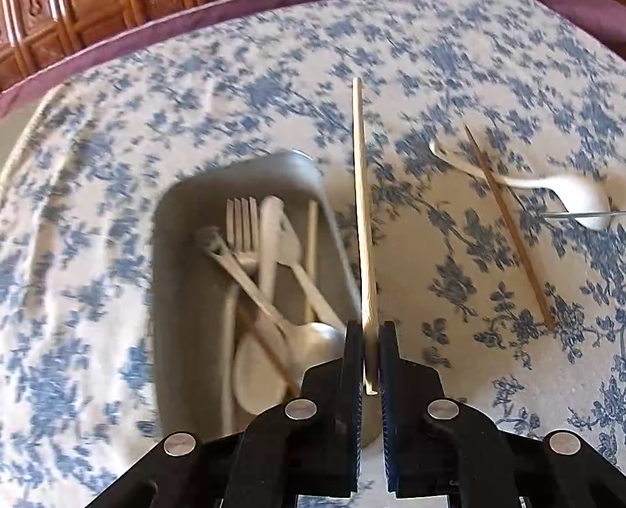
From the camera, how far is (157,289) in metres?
0.232

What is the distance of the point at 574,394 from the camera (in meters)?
0.196

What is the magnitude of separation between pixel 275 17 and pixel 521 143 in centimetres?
47.4

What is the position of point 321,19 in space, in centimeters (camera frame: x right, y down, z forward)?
(0.2, -37.7, 54.9)

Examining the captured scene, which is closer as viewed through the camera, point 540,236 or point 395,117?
point 540,236

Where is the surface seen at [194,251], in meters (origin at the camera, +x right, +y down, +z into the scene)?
(-0.095, -0.001, 0.301)

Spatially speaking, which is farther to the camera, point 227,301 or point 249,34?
point 249,34

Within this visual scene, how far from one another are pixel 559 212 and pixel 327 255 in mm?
196

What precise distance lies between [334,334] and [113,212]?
26.0 centimetres

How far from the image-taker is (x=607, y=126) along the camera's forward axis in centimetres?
32.9

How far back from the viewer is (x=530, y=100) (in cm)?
36.6

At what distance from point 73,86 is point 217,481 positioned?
740 mm

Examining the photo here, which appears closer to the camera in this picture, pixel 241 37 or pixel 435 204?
pixel 435 204

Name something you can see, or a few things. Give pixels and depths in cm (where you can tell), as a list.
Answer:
- tray (169,312): 24.0 cm
- chopstick (362,211)

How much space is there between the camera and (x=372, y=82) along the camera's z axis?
1.364 feet

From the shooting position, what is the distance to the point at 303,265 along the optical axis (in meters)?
0.284

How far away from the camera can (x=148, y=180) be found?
0.372 meters

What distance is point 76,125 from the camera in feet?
1.577
